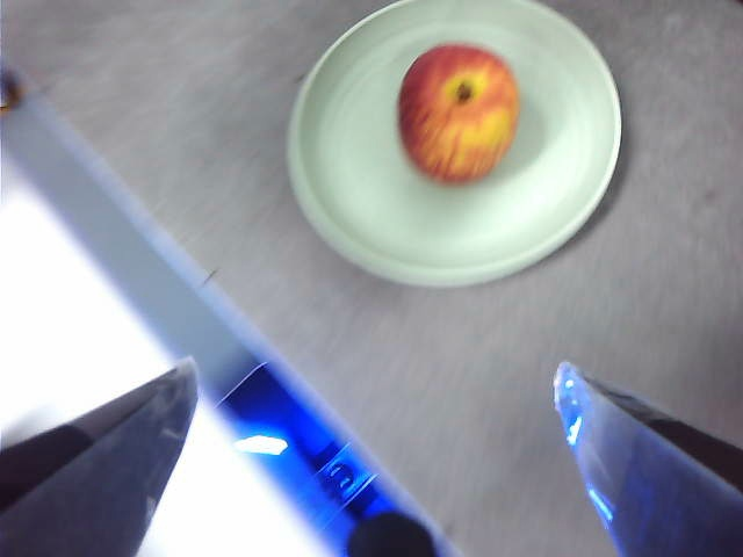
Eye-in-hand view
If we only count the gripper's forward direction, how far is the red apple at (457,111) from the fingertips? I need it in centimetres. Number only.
17.0

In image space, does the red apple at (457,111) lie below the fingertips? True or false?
False.

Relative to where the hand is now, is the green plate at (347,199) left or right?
left

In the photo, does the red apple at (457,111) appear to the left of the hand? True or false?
False.

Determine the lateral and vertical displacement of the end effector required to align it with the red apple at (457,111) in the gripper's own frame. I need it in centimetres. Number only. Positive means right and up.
(4.1, 5.4)

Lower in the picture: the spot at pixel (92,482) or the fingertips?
The spot at pixel (92,482).

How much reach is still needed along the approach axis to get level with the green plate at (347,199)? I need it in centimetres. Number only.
22.9

